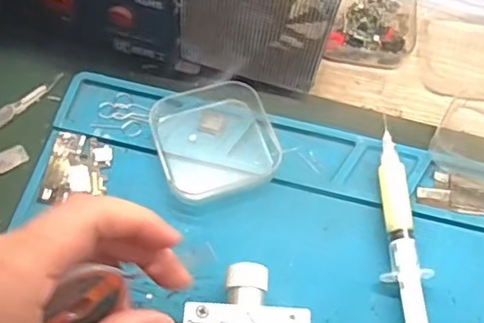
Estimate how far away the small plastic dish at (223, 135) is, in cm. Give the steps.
Opposite edges: (157, 156), (271, 124)
Actual span ≈ 6.6 cm
Span in pixels = √((271 - 157)² + (156 - 124)²) = 118 px
Focal length ≈ 580 px
Depth = focal length · actual span / span in pixels = 580 · 6.6 / 118 = 32.4 cm
